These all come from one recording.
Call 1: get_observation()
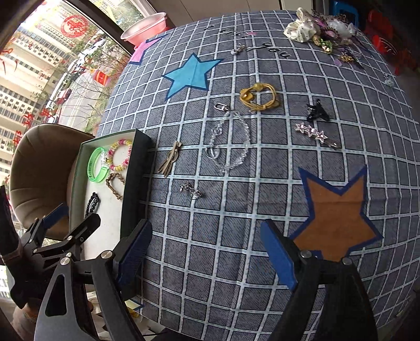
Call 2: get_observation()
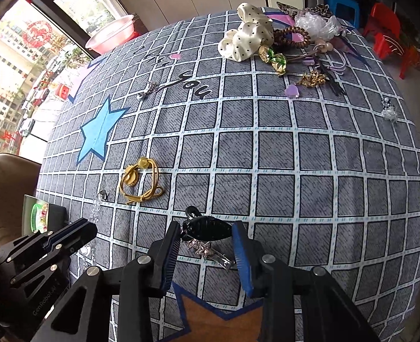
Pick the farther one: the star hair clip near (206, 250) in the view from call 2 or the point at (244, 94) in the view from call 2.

The point at (244, 94) in the view from call 2

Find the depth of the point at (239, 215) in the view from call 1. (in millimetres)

184 millimeters

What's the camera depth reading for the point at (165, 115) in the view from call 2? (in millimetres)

204 millimeters

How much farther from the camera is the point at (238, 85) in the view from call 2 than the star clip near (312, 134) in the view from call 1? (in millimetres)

29 millimeters

